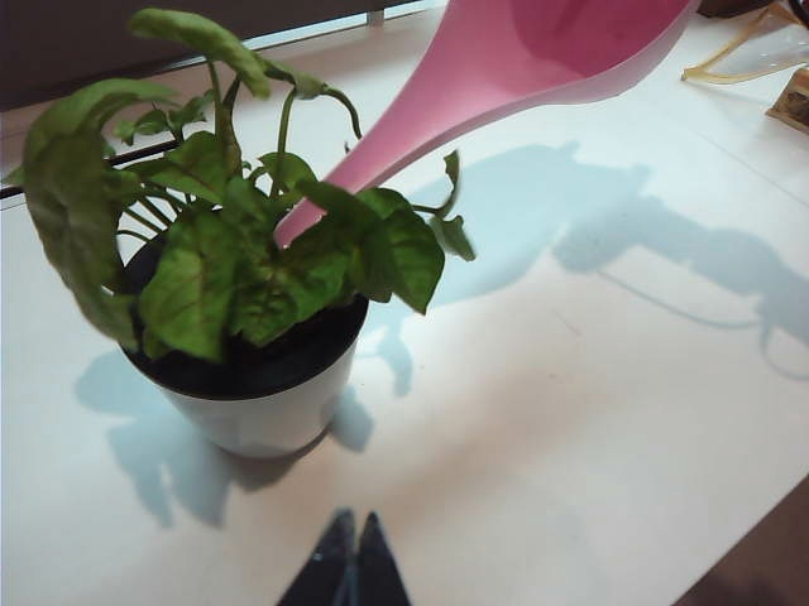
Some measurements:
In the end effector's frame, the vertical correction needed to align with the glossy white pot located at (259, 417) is 12 centimetres down.
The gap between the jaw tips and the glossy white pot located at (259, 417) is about 22 centimetres.
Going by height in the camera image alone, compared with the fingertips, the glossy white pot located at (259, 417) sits higher.
